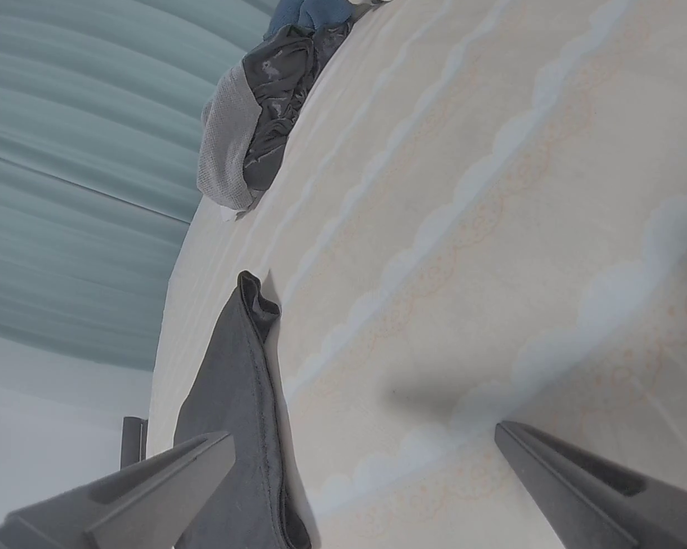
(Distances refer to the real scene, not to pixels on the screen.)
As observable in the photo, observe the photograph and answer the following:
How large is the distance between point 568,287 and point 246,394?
0.21 m

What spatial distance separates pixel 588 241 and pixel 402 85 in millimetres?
175

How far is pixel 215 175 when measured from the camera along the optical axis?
1.142 ft

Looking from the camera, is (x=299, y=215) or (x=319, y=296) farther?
(x=299, y=215)

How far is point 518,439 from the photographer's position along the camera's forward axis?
0.220ft

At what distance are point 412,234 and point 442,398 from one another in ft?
0.26

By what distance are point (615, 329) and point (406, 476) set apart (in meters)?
0.09

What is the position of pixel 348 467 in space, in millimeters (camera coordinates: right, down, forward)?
(2, 95, 125)

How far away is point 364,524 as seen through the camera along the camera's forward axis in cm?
10.5

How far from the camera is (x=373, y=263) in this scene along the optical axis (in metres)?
0.16

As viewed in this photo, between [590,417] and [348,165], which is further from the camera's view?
[348,165]

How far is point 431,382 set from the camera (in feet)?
0.35

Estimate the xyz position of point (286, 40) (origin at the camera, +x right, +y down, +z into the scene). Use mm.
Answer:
(-81, -323, 333)

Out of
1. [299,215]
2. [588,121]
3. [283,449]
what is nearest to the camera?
[588,121]

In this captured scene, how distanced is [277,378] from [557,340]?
0.599 feet

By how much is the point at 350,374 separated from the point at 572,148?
0.14 meters

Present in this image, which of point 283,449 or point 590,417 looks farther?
point 283,449

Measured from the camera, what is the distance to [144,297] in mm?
1819

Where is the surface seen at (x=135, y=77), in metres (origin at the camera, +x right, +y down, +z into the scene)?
(-0.987, -0.938, 1.043)

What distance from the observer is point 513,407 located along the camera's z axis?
0.08 metres

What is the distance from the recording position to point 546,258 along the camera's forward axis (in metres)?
0.09

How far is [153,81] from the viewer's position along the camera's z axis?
1.09 meters

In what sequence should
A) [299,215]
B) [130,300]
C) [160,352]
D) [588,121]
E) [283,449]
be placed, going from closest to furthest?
[588,121] → [283,449] → [299,215] → [160,352] → [130,300]
